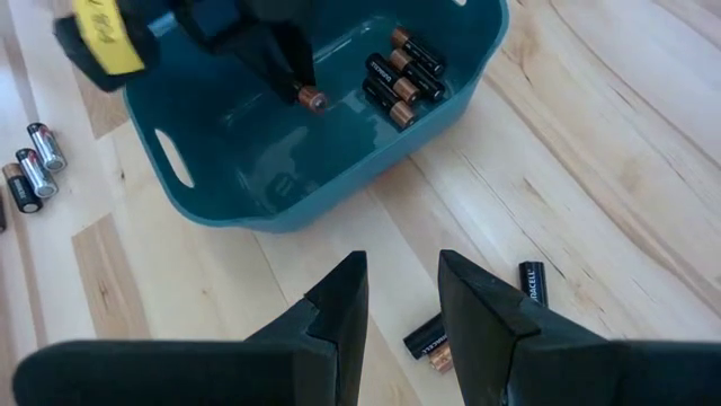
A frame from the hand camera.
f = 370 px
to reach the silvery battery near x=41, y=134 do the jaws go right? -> No.
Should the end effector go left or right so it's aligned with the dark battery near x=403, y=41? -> My answer: right.
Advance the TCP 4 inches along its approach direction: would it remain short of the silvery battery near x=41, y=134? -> Yes.
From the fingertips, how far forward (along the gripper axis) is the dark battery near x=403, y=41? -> Estimated 20.1 centimetres.
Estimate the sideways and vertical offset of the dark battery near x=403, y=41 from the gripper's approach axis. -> Shift 1.7 centimetres right and 7.6 centimetres up.
